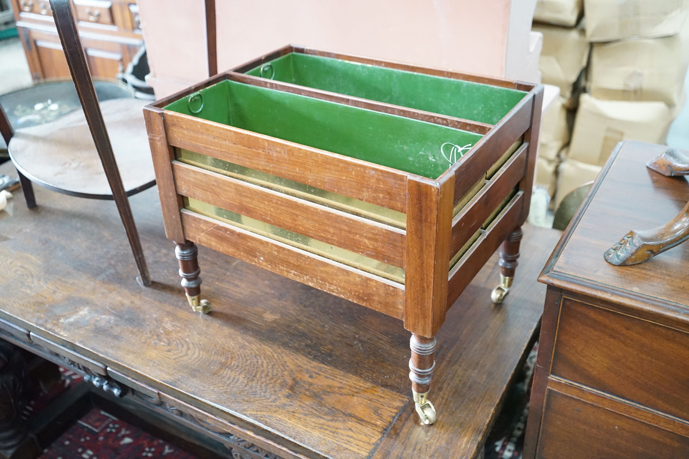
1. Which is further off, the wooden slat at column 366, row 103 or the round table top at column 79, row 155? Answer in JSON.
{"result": "round table top"}
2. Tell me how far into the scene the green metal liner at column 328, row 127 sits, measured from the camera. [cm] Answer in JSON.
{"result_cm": 155}
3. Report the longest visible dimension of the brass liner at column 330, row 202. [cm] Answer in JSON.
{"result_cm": 46}
